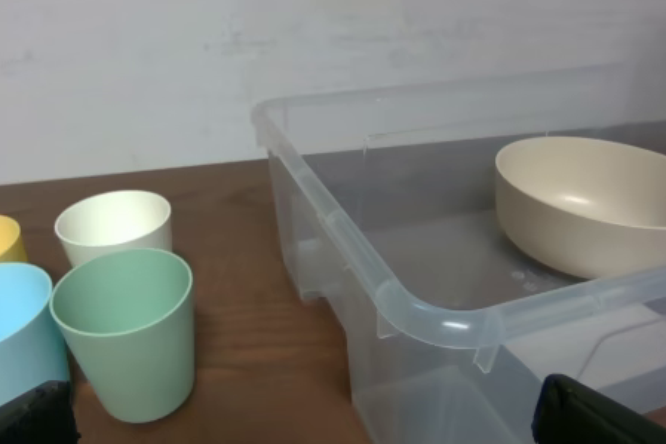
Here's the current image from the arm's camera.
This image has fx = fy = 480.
To get closer to the pale green cup seen at column 122, row 297, which way should the gripper slide sideways in the camera's view, left or right?
Answer:
left
Discarding the one that sits lower in the picture, which of the pale green cup seen at column 122, row 297 or the white cup seen at column 119, row 222 is kept?
Answer:
the white cup
If I nudge the white cup seen at column 119, row 222 horizontally to increase its separation from the gripper, does it move left or right?
Answer:
left
